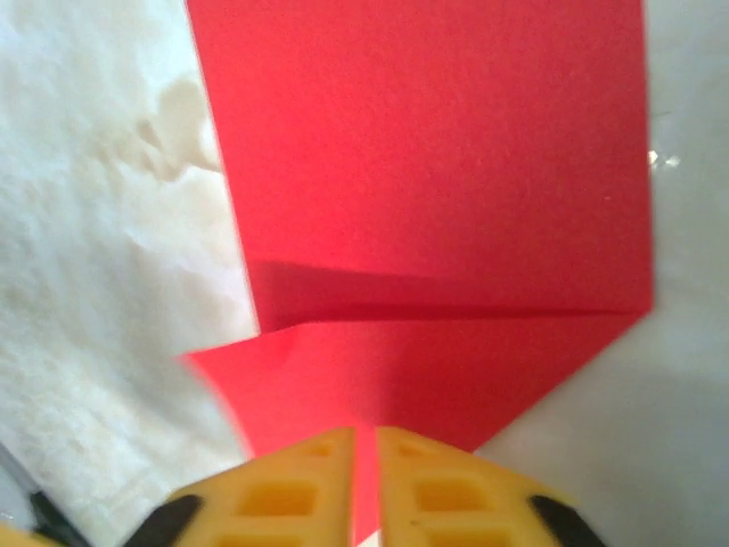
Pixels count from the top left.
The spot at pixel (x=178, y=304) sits 0.157 m from the camera.
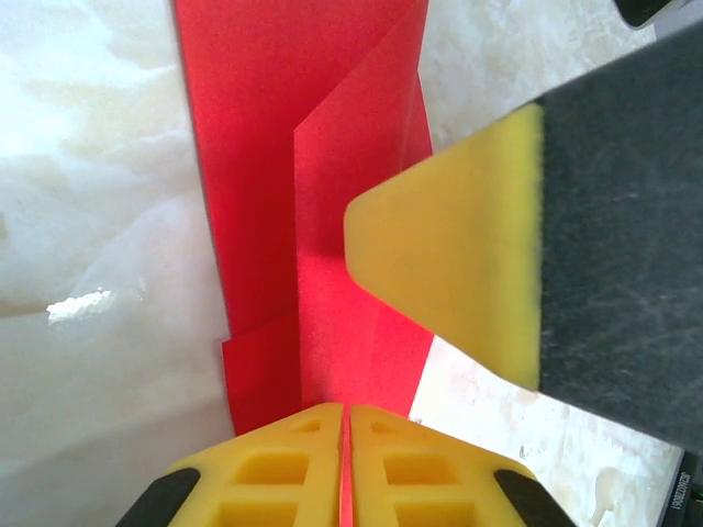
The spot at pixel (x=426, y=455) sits 0.071 m from the camera.
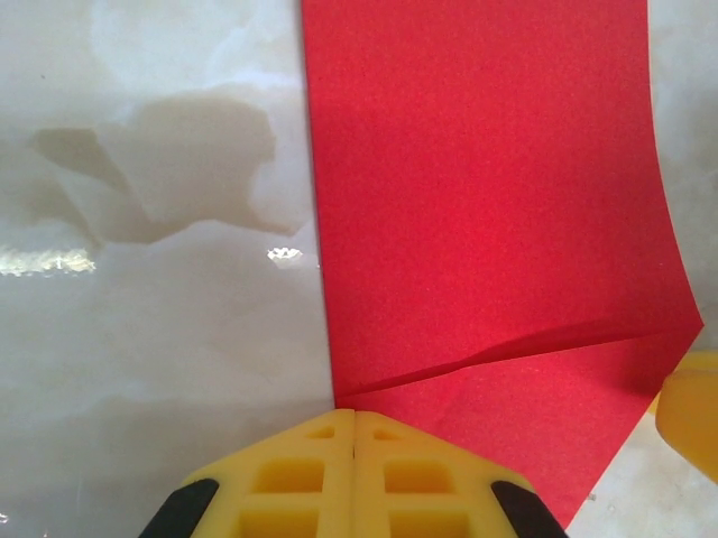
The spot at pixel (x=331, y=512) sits 0.057 m from the camera.
